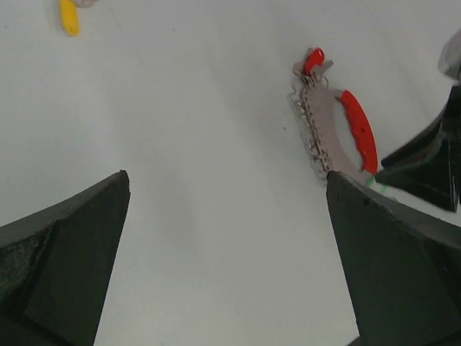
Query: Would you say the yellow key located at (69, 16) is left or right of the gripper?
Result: Left
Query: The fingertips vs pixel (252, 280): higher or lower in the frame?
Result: Higher
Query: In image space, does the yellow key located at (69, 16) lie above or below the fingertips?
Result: Above
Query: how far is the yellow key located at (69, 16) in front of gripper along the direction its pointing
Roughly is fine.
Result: Roughly 26 cm
